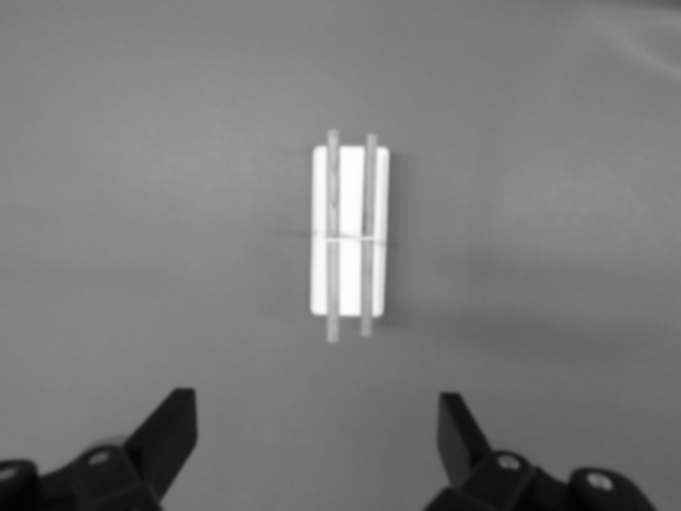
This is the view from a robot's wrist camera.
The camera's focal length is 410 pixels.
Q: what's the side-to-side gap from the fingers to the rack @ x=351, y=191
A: Right by 2.1 cm.
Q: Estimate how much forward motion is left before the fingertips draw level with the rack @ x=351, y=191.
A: 43.2 cm.
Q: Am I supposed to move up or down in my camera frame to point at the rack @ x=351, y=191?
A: Up.
